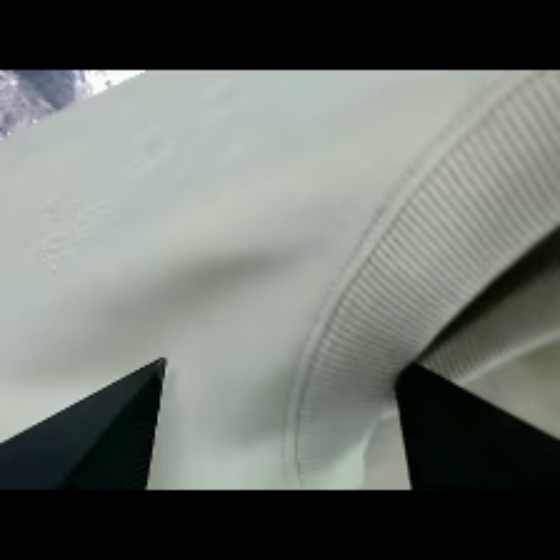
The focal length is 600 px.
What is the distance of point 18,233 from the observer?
290mm

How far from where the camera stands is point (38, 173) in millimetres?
292

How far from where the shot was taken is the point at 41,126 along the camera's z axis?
29.5 centimetres

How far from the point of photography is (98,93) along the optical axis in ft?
0.96
